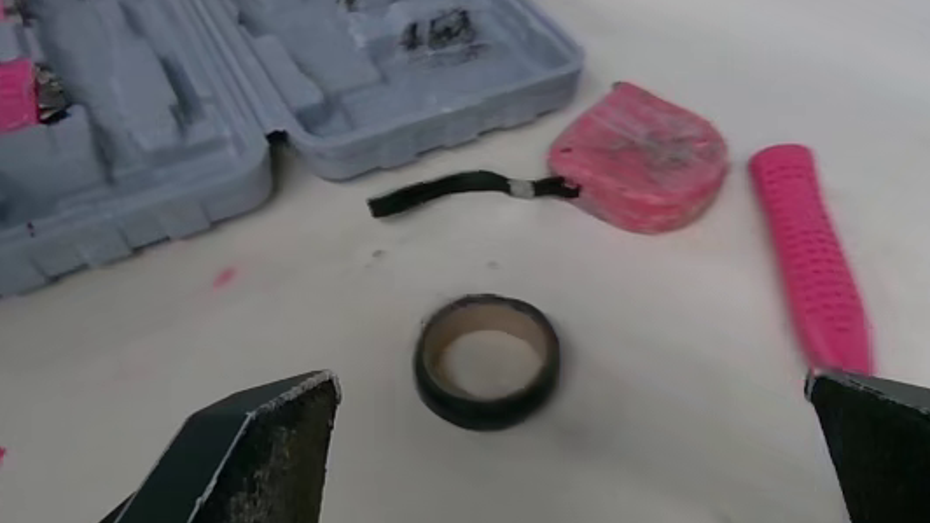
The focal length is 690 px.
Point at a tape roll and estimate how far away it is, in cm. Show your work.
Position in the image: (485, 312)
Edges: (415, 362), (560, 362)
Apparent span = 560 − 415 = 145 px
Real span ≈ 4.4 cm
Depth = focal length × real span / apparent span = 690 × 4.4 / 145 = 20.9 cm
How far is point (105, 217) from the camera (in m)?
0.226
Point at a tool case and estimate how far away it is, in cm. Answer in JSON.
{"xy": [373, 49], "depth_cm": 30.4}
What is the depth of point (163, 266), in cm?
24.0
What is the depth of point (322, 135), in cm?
27.3
